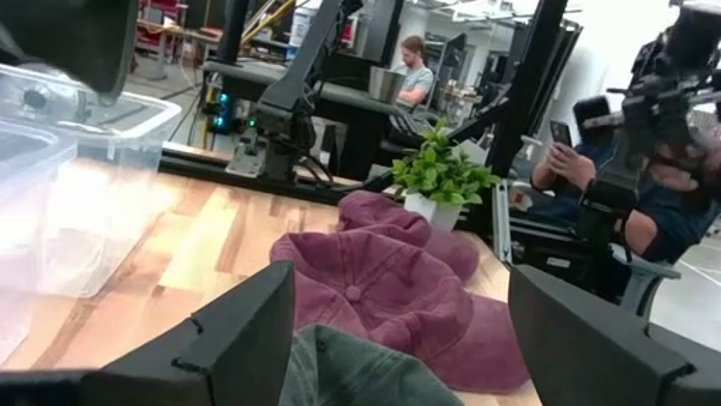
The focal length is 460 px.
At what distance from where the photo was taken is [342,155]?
39.81 inches

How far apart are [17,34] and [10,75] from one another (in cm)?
14.4

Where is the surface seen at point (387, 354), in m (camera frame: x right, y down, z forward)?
(0.018, 0.101, 0.305)

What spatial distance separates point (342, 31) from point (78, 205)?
476 mm

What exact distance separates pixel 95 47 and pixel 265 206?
0.30 m

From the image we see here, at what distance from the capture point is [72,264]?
0.36 metres

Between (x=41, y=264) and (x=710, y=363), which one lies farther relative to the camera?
(x=41, y=264)

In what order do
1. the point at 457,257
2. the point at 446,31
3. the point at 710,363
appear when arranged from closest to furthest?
the point at 710,363, the point at 457,257, the point at 446,31

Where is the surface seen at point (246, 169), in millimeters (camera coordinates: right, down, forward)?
(-173, -50, 697)

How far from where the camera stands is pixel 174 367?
0.197 feet

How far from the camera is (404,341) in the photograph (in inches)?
15.24

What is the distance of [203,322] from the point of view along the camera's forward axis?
0.241 ft

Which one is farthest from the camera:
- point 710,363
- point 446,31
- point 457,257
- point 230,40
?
point 446,31

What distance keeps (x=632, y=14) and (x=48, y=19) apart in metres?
4.66

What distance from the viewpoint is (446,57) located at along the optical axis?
4121mm

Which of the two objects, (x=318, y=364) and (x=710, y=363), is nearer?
(x=710, y=363)

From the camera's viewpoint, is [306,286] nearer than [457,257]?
Yes

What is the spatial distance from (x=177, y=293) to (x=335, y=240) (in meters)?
0.17

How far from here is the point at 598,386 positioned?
0.238 ft

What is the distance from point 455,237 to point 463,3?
4.14 meters

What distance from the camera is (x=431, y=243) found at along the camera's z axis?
0.56 m

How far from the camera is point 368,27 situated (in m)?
1.26

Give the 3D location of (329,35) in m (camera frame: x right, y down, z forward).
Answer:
(-0.047, -0.253, 0.690)
